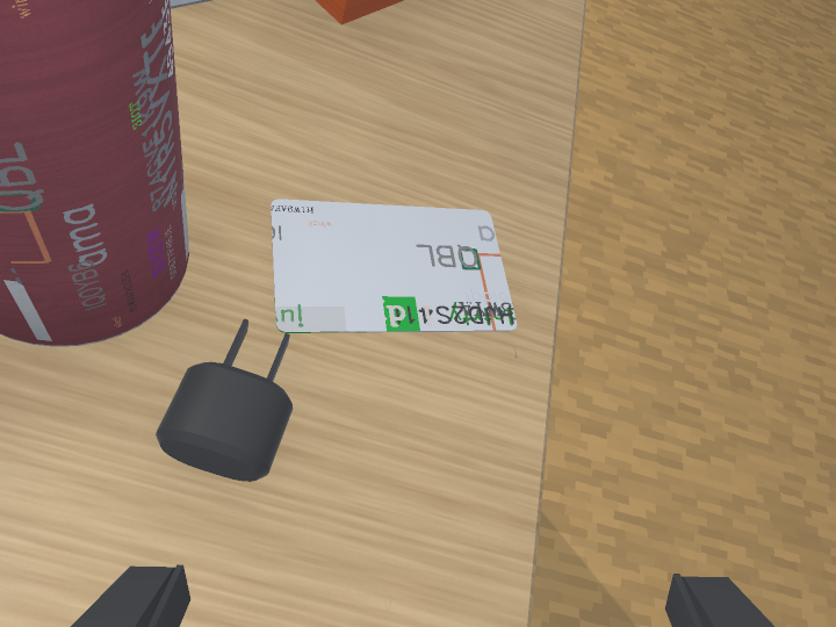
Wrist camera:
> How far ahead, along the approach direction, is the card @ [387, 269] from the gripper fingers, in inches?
Roughly 5 in.
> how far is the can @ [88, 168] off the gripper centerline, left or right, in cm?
Estimate: 7 cm to the left.
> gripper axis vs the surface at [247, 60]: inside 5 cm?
Nope
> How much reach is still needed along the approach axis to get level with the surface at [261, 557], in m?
0.05 m ahead.
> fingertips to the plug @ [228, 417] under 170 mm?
Yep
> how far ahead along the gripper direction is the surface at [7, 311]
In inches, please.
Looks like 3 in.
